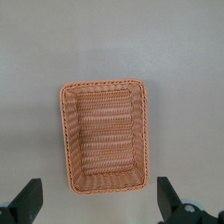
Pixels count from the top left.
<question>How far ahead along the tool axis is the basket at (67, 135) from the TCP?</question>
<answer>Approx. 39.9 cm</answer>
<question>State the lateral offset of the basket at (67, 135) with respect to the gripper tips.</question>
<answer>Left 11.7 cm</answer>
